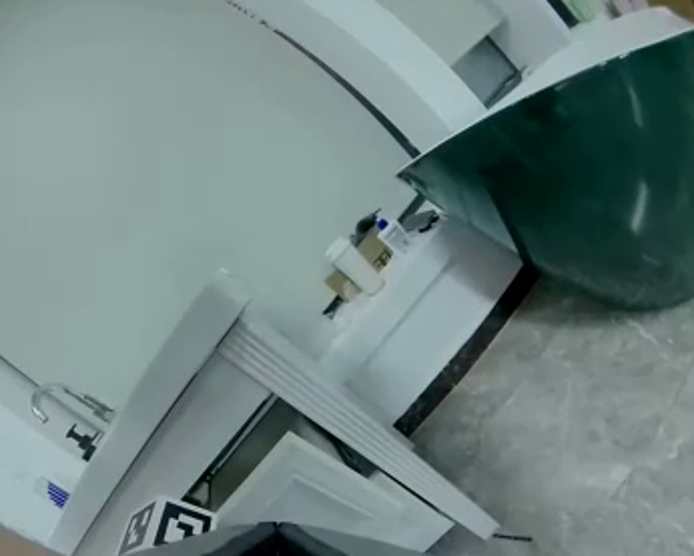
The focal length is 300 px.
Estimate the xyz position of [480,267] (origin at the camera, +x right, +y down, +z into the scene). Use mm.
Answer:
(422, -45, 982)

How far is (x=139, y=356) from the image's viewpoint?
32.18 inches

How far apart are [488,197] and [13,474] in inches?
55.88

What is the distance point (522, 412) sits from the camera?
0.725 m

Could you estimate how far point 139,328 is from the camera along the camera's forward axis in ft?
2.699

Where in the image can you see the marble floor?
(688,458)

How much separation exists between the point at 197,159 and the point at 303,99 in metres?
0.407

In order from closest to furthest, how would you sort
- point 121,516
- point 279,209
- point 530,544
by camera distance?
point 121,516 < point 530,544 < point 279,209

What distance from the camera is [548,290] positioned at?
3.227 ft

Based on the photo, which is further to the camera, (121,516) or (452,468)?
(452,468)

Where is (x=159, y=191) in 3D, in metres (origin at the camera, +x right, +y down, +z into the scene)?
(-0.562, -0.301, 0.863)

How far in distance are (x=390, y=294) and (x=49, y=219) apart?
109.9cm

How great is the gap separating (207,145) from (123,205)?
32.4 cm

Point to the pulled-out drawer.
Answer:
(319, 480)

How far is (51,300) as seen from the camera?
0.719m

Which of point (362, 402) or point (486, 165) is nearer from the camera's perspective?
point (486, 165)

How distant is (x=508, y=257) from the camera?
102.1cm

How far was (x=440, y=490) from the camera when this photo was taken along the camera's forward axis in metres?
0.456

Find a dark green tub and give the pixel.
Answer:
[612, 181]

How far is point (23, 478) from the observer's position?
1.462 ft
